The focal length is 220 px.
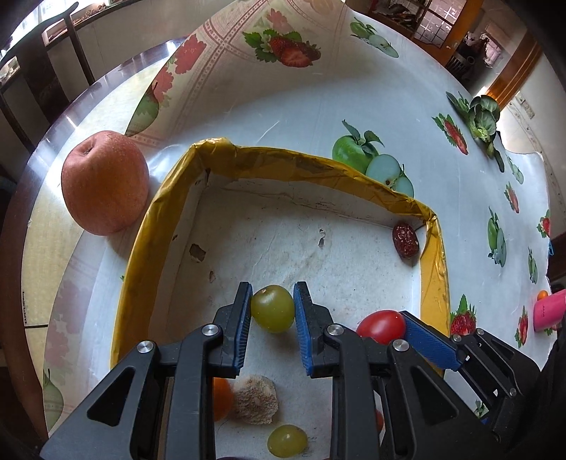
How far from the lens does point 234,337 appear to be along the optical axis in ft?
0.243

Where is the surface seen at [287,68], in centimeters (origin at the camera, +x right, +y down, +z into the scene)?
(1.6, -17.5, 18.6)

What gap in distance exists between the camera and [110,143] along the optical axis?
99 millimetres

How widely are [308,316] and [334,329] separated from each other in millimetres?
14

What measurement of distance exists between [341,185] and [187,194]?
9.9cm

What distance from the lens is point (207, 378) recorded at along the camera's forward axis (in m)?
0.054

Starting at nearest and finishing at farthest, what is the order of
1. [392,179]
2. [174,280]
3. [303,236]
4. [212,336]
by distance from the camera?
[212,336] < [174,280] < [303,236] < [392,179]

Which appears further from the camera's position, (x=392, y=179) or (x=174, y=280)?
(x=392, y=179)

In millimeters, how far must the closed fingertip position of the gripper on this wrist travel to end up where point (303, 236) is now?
44

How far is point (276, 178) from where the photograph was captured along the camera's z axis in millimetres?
138

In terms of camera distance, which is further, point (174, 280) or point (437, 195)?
point (437, 195)

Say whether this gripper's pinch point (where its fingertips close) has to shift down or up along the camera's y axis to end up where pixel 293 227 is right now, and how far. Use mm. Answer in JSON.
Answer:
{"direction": "up", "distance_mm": 38}

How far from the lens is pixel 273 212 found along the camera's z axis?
15.2 cm

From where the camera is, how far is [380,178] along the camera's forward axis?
0.584ft

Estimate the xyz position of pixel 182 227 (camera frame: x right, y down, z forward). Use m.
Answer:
(-0.055, -0.003, 0.126)

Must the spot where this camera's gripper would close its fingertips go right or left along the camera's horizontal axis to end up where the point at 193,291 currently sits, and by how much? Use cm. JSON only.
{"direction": "left", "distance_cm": 4.9}

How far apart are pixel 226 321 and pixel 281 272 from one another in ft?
0.203

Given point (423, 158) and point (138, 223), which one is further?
point (423, 158)

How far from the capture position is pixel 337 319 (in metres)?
0.135

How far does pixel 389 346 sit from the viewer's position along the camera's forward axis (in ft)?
0.208

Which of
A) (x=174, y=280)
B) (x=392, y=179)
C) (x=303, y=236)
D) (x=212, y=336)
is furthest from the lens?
(x=392, y=179)

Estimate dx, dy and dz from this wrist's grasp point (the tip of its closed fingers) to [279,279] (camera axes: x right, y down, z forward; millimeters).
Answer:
(5, -4, 9)

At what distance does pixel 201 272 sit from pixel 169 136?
124 mm

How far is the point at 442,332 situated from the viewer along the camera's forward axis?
0.105 m

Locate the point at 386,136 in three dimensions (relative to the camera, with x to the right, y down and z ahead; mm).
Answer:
(116, -98, 185)

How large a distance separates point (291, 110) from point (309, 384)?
0.222 meters

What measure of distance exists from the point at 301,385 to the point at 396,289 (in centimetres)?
10.1
